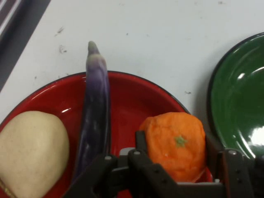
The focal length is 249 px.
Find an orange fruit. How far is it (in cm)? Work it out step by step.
Location: (175, 144)
Edges: (147, 148), (205, 146)
Size in the image = √((205 - 147)² + (148 - 146)²) = 58 px
Real size ≈ 3.7 cm
Distance from the camera = focal length × real size / size in the image = 249 × 3.7 / 58 = 15.9 cm
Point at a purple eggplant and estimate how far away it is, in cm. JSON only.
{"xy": [97, 103], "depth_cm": 26.2}
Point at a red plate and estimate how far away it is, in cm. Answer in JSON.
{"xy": [136, 95], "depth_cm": 30.0}
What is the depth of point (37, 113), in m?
0.258
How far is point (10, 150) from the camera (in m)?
0.232
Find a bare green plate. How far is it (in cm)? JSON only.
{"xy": [239, 103], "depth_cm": 30.2}
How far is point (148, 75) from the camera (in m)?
0.333
